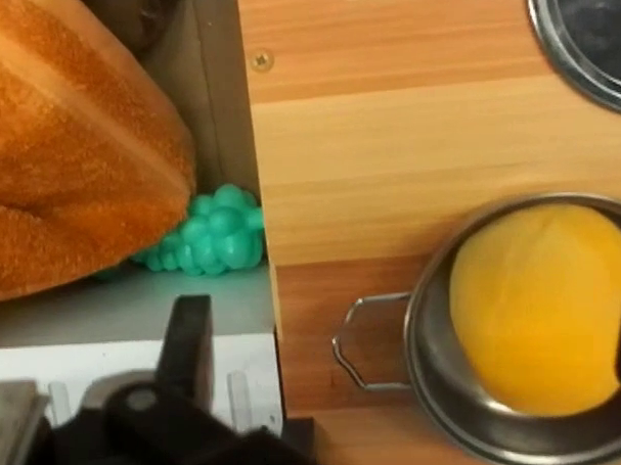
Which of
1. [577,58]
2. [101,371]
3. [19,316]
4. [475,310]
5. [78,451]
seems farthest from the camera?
[19,316]

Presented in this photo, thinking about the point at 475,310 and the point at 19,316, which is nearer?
the point at 475,310

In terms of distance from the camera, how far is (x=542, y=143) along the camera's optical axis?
0.887ft

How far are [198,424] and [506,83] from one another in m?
0.200

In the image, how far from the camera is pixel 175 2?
34.0 cm

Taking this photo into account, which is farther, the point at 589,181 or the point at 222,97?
the point at 222,97

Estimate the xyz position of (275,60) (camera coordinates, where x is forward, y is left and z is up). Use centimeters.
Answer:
(27.0, 1.3, 6.2)

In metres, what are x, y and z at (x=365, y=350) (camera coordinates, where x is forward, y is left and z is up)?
(0.294, -0.021, -0.046)

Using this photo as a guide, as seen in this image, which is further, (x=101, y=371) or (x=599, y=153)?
(x=101, y=371)

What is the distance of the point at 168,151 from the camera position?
1.098 ft

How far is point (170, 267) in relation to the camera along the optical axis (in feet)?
1.231

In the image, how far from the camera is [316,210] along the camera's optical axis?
282mm

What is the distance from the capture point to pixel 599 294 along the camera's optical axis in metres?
0.223

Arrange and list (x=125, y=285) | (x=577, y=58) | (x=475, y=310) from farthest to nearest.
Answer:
1. (x=125, y=285)
2. (x=577, y=58)
3. (x=475, y=310)

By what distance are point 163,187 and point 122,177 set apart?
0.082 ft

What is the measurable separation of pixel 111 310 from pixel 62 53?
4.58 inches

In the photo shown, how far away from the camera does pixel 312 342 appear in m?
0.295

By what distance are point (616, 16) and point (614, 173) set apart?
0.177 feet

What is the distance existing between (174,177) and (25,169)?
2.67 inches

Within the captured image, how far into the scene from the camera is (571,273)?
22.6cm

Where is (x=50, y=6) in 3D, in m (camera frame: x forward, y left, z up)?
(0.283, 0.098, 0.085)

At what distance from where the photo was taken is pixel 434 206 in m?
0.279

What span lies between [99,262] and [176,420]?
22.4 cm
